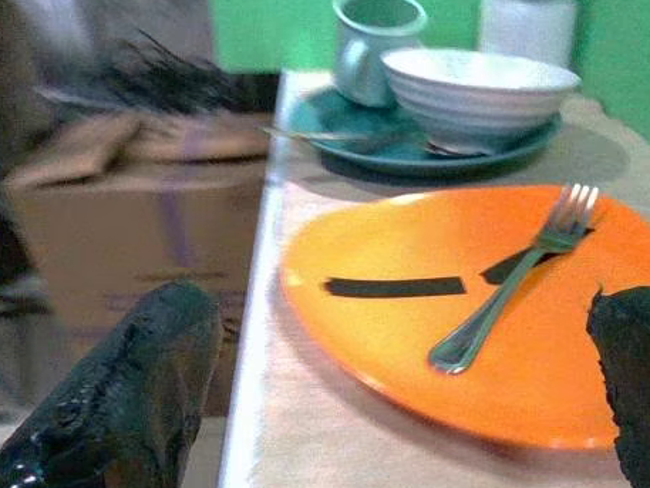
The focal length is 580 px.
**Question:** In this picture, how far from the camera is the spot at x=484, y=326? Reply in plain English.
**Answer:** 25.8 cm, roughly.

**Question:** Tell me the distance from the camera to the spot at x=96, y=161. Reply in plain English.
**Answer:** 82.8 cm, roughly.

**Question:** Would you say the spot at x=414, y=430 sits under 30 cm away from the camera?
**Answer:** yes

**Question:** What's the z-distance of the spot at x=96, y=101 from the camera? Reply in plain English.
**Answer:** Its depth is about 109.3 cm.

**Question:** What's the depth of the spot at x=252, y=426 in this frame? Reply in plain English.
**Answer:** About 23.2 cm from the camera.

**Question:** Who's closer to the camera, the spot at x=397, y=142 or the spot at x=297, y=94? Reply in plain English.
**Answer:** Should be the spot at x=397, y=142.

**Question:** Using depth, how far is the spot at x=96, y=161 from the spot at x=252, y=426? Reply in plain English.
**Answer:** Looks like 68.8 cm.

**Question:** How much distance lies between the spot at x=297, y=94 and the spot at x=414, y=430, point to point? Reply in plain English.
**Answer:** Somewhere around 44.4 cm.

